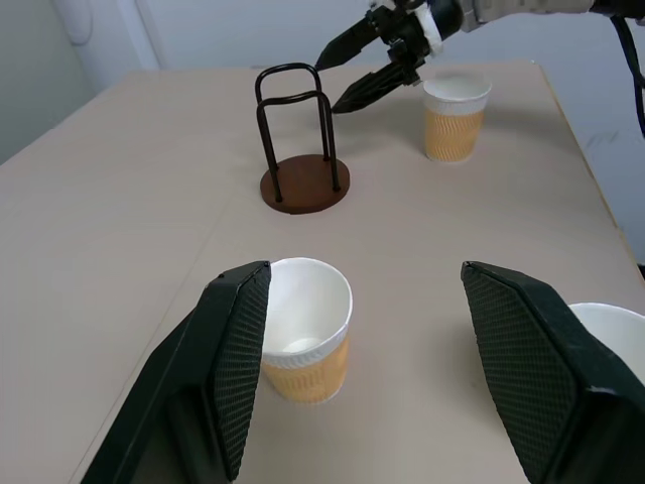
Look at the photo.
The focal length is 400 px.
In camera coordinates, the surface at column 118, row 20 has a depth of 84.7 centimetres.
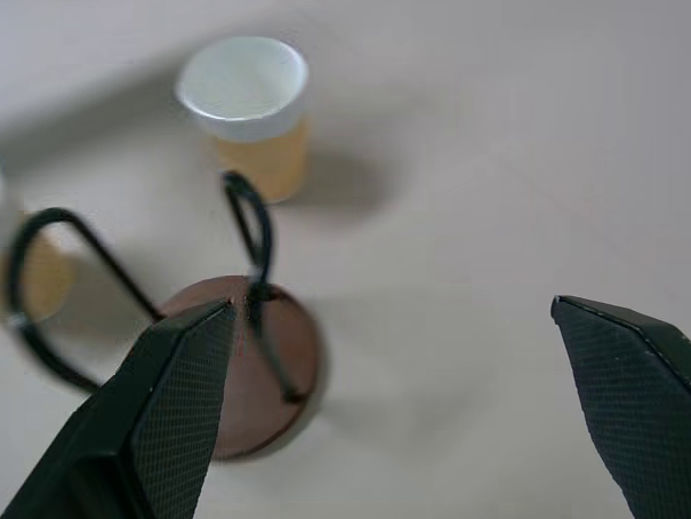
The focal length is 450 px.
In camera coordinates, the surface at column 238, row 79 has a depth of 28.0 centimetres.
